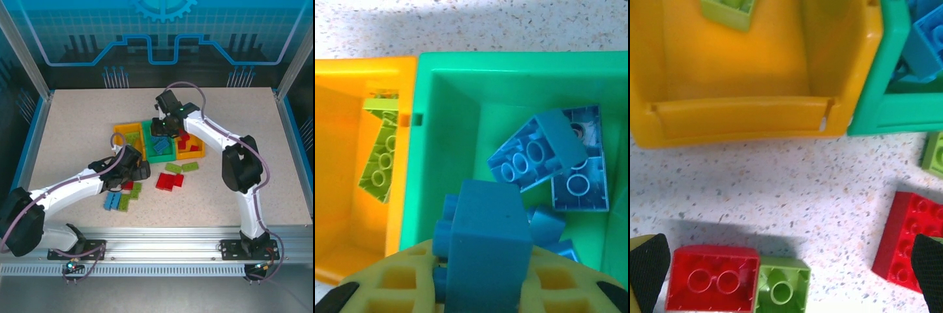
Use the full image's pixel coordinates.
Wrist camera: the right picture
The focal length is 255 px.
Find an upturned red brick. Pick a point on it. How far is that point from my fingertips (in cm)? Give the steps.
Where the fingertips would meet: at (790, 249), depth ≈ 9.3 cm
Upturned red brick: at (712, 280), depth ≈ 14.5 cm
Forward = object depth - fingertip depth = 14.5 - 9.3 = 5.2 cm
Right of the fingertips ≈ -4.4 cm
Down from the fingertips ≈ 3.7 cm
Distance = √(forward² + right² + down²) = √(5.2² + (-4.4)² + 3.7²) = 7.8 cm
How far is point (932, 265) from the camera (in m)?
0.08
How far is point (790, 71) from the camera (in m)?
0.19
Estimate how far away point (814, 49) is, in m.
0.17
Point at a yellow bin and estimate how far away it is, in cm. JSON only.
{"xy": [735, 124], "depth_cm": 14.2}
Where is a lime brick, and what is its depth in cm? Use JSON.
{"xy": [782, 286], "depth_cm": 15.5}
